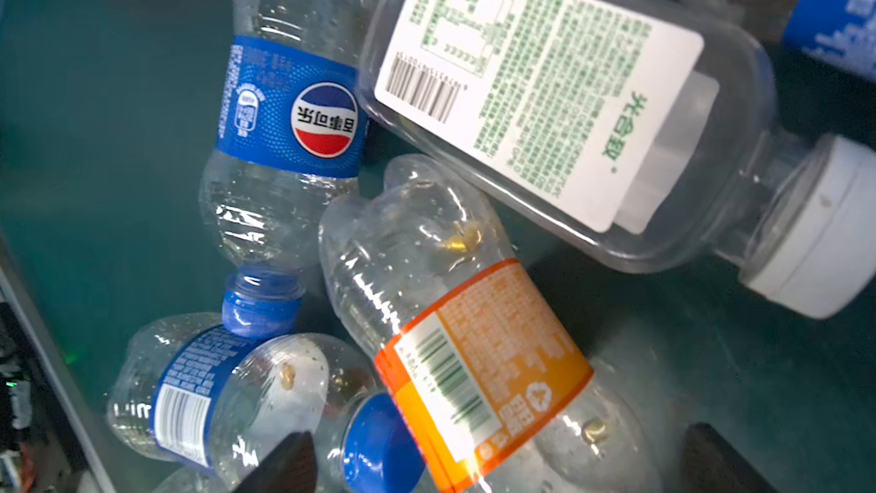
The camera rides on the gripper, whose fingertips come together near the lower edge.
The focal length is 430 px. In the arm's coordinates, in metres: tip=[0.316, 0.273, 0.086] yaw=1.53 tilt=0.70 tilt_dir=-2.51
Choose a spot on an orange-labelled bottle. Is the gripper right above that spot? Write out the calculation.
Orange-labelled bottle: at (483, 372)
Going straight down, the gripper lands at: (510, 421)
Error right in the picture ≈ -0.008 m
Error up in the picture ≈ 0.011 m
Picture right, in the arm's axes = (cos(yaw), sin(yaw)) = (cos(1.53), sin(1.53)) = (0.041, 0.999)
Picture up, in the arm's axes = (-sin(yaw), cos(yaw)) = (-0.999, 0.041)
Move = error right * picture right + error up * picture up = -0.008 * (0.041, 0.999) + 0.011 * (-0.999, 0.041) = (-0.011, -0.008) m
New position = tip + move = (0.316, 0.273) + (-0.011, -0.008) = (0.305, 0.265) m
Length of the move = sqrt((-0.011)^2 + (-0.008)^2) = 0.014 m
Lined up (within 0.02 m)? 0.014 < 0.02, so yes
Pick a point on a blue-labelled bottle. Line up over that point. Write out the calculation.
Blue-labelled bottle: at (290, 111)
Going straight down, the gripper lands at: (510, 421)
Error right in the picture ≈ -0.088 m
Error up in the picture ≈ 0.086 m
Picture right, in the arm's axes = (cos(yaw), sin(yaw)) = (cos(1.53), sin(1.53)) = (0.041, 0.999)
Picture up, in the arm's axes = (-sin(yaw), cos(yaw)) = (-0.999, 0.041)
Move = error right * picture right + error up * picture up = -0.088 * (0.041, 0.999) + 0.086 * (-0.999, 0.041) = (-0.090, -0.084) m
New position = tip + move = (0.316, 0.273) + (-0.090, -0.084) = (0.226, 0.189) m
Length of the move = sqrt((-0.090)^2 + (-0.084)^2) = 0.123 m
Lined up before the move (within 0.02 m)? 0.123 >= 0.02, so no
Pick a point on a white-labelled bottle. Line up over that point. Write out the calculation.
White-labelled bottle: at (563, 104)
Going straight down, the gripper lands at: (510, 421)
Error right in the picture ≈ 0.011 m
Error up in the picture ≈ 0.079 m
Picture right, in the arm's axes = (cos(yaw), sin(yaw)) = (cos(1.53), sin(1.53)) = (0.041, 0.999)
Picture up, in the arm's axes = (-sin(yaw), cos(yaw)) = (-0.999, 0.041)
Move = error right * picture right + error up * picture up = 0.011 * (0.041, 0.999) + 0.079 * (-0.999, 0.041) = (-0.078, 0.014) m
New position = tip + move = (0.316, 0.273) + (-0.078, 0.014) = (0.238, 0.287) m
Length of the move = sqrt((-0.078)^2 + 0.014^2) = 0.079 m
Lined up before the move (within 0.02 m)? 0.079 >= 0.02, so no
